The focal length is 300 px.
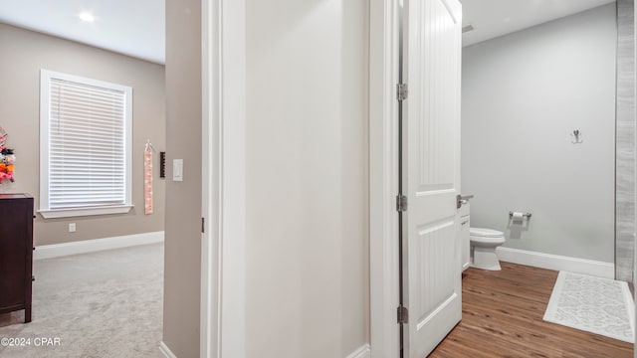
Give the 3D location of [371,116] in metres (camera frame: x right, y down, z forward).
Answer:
(0.30, -0.35, 1.70)

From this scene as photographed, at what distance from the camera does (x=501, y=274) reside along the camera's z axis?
129 inches

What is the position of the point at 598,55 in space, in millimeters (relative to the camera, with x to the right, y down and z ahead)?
(3002, -1328, 3215)

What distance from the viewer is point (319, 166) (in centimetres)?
146

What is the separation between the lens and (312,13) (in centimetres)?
141

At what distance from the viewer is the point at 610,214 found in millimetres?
3145

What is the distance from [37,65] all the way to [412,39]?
4.76m

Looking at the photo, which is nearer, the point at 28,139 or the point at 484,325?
the point at 484,325

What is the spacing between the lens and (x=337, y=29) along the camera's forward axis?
1.55 metres

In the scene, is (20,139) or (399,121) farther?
(20,139)

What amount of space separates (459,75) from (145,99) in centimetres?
470

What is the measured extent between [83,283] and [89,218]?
1609 mm

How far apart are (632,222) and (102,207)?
255 inches

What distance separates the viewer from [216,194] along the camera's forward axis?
1.06 meters

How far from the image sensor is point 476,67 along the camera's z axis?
4.03m

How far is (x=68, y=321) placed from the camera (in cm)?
229

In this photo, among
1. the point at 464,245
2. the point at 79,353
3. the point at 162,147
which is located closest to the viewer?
the point at 79,353

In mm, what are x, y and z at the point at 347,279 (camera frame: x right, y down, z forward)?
(159, 546, 1620)

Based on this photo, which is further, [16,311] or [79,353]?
[16,311]

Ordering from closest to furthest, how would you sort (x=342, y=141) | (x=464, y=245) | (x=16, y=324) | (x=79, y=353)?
(x=342, y=141)
(x=79, y=353)
(x=16, y=324)
(x=464, y=245)

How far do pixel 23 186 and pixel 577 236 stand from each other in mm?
6631

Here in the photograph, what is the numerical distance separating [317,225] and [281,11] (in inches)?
38.0

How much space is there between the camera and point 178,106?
159 centimetres
